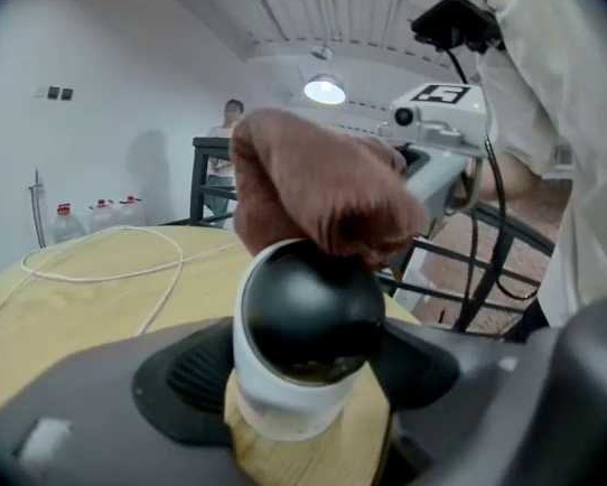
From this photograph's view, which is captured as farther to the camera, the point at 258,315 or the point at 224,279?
the point at 224,279

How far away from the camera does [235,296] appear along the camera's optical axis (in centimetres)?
17.3

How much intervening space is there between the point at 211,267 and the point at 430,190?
0.247m

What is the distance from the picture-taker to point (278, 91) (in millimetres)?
2792

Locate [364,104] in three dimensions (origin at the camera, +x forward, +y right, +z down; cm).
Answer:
(295.9, 136.5, -304.1)

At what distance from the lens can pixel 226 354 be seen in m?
0.096

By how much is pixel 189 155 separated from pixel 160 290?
2.243m

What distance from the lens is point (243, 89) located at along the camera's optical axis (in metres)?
1.953

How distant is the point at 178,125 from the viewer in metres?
1.347

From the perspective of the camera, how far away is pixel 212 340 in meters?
0.085

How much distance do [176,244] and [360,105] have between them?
439.4 centimetres

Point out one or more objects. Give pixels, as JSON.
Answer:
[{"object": "cloth", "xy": [316, 187]}]

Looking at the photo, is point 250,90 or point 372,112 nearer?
point 250,90

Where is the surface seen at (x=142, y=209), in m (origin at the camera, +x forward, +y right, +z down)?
(1.313, -1.657, -0.335)

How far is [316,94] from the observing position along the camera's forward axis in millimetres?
1592

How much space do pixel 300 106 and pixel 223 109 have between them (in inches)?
88.62

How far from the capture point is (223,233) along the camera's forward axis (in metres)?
0.339

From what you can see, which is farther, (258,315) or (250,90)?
(250,90)
